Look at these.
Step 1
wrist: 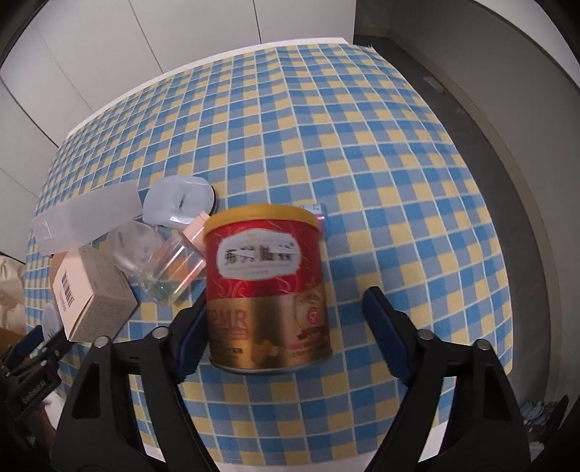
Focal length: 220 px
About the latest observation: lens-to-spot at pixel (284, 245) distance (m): 0.088
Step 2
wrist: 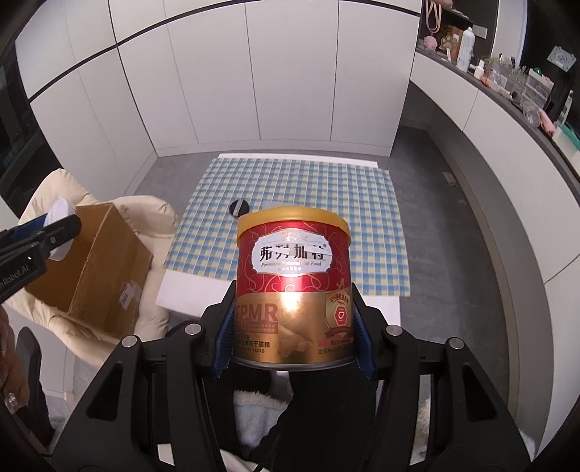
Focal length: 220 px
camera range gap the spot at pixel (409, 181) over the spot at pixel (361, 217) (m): 0.716
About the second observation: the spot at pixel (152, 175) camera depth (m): 1.400
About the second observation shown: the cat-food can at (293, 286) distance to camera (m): 0.079
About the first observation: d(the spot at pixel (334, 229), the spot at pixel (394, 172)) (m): 0.062
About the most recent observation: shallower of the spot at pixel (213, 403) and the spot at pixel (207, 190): spot at pixel (213, 403)
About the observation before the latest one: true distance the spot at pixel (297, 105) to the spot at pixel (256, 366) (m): 0.189
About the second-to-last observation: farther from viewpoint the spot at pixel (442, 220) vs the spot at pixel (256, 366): spot at pixel (442, 220)
